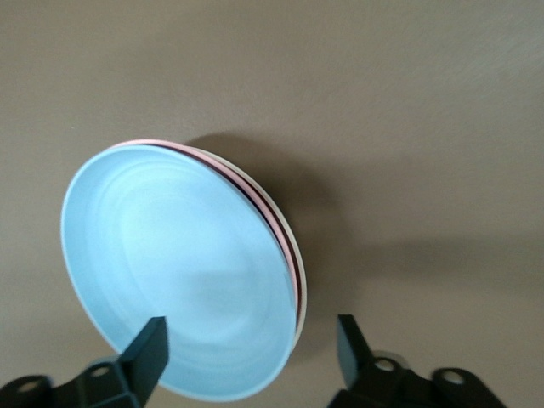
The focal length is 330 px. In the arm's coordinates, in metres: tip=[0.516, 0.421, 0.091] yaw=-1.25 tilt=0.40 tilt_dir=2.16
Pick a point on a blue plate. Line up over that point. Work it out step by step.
Blue plate: pixel (183, 280)
Where the gripper would land: (282, 287)
Gap right in the image: about -0.083 m
Gap up in the image: about -0.014 m (as if seen from straight overhead; perspective puts the point's pixel above the landing spot)
Image right, in the arm's axes = (cos(yaw), sin(yaw)) = (cos(-1.25), sin(-1.25)) = (0.315, -0.949)
Image up, in the arm's axes = (-sin(yaw), cos(yaw)) = (0.949, 0.315)
Move = gap right * image right + gap up * image up = -0.083 * (0.315, -0.949) + (-0.014) * (0.949, 0.315) = (-0.039, 0.074) m
Target = tip + move = (0.516, 0.421) + (-0.039, 0.074) = (0.477, 0.495) m
Distance to move = sqrt((-0.039)^2 + 0.074^2) = 0.084 m
Already lined up (within 0.02 m)? 0.084 >= 0.02, so no
